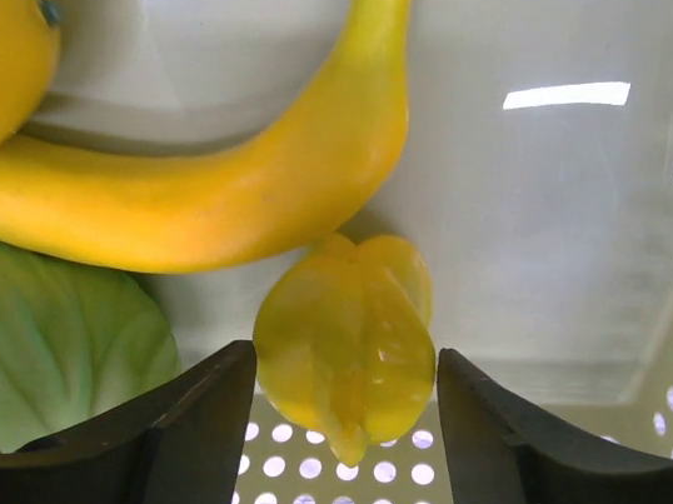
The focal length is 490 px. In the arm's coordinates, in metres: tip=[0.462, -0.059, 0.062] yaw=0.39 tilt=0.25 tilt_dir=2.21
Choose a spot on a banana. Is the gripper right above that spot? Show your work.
Banana: at (253, 200)
Going straight down, the gripper lands at: (342, 359)
Gap right in the picture ≈ -0.022 m
Gap up in the picture ≈ 0.049 m
Picture right, in the arm's axes = (cos(yaw), sin(yaw)) = (cos(0.39), sin(0.39)) = (0.925, 0.380)
Picture up, in the arm's axes = (-sin(yaw), cos(yaw)) = (-0.380, 0.925)
Move = gap right · picture right + gap up · picture up = -0.022 · (0.925, 0.380) + 0.049 · (-0.380, 0.925) = (-0.039, 0.037) m
Target = tip + move = (0.462, -0.059) + (-0.039, 0.037) = (0.423, -0.022) m
Distance to move = √((-0.039)² + 0.037²) = 0.054 m
Lined up (within 0.02 m)? 0.054 ≥ 0.02, so no
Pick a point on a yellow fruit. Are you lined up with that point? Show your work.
Yellow fruit: at (342, 338)
Going straight down, the gripper lands at: (342, 359)
Gap right in the picture ≈ 0.001 m
Gap up in the picture ≈ 0.018 m
Picture right, in the arm's axes = (cos(yaw), sin(yaw)) = (cos(0.39), sin(0.39)) = (0.925, 0.380)
Picture up, in the arm's axes = (-sin(yaw), cos(yaw)) = (-0.380, 0.925)
Move = gap right · picture right + gap up · picture up = 0.001 · (0.925, 0.380) + 0.018 · (-0.380, 0.925) = (-0.006, 0.017) m
Target = tip + move = (0.462, -0.059) + (-0.006, 0.017) = (0.456, -0.042) m
Distance to move = √((-0.006)² + 0.017²) = 0.018 m
Lined up (within 0.02 m)? 0.018 < 0.02, so yes
